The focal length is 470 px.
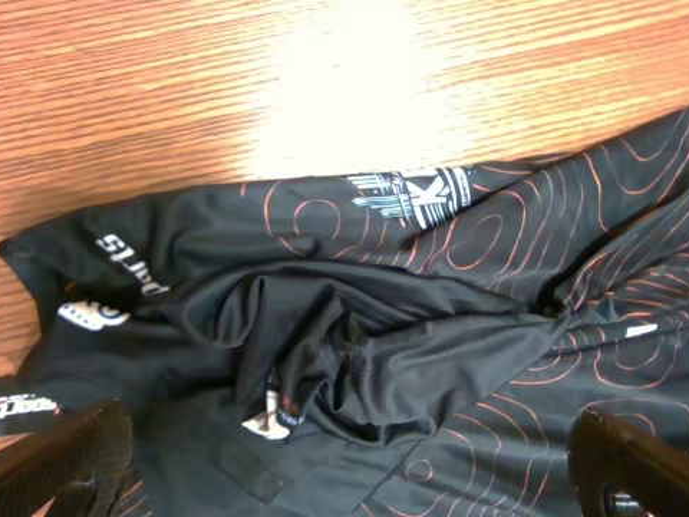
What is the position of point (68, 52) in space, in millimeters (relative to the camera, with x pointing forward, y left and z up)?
(214, 127, 94)

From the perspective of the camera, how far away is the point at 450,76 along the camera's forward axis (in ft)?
0.815

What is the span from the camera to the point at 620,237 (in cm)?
27.0

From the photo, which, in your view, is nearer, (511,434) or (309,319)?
(309,319)

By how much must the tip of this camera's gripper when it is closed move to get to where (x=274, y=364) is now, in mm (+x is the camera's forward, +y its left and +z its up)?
(138, 35, -19)

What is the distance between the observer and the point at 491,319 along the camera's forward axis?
25.2cm

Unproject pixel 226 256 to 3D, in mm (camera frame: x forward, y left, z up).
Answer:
(233, 59, 1)

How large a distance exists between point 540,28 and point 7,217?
0.289 m

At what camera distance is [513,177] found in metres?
0.259

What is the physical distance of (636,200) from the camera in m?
0.272

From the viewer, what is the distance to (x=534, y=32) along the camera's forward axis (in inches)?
9.98

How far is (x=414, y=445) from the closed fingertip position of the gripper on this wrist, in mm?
194

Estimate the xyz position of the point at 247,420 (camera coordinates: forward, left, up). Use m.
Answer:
(0.239, 0.050, -0.083)

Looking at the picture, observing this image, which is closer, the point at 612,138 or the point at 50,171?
the point at 50,171

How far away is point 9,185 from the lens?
0.716ft

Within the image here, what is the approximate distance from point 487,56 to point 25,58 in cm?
22.6

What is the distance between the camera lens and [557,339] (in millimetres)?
257

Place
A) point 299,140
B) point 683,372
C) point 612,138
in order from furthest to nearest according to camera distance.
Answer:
point 683,372 > point 612,138 > point 299,140

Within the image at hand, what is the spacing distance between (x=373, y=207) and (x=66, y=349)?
0.535ft

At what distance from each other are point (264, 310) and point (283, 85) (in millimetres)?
112

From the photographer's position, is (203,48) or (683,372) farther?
(683,372)

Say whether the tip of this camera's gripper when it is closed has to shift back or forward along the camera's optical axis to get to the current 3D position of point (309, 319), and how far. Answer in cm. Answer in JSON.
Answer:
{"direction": "forward", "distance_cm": 13.7}

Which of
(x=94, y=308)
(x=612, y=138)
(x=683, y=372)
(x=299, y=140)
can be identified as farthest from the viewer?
(x=683, y=372)

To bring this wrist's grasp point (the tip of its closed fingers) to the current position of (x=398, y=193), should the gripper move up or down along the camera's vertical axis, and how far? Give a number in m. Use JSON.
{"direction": "up", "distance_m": 0.069}

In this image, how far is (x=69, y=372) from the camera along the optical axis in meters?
0.222

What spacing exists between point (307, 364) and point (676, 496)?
0.182 meters

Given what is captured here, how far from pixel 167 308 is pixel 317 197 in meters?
0.091
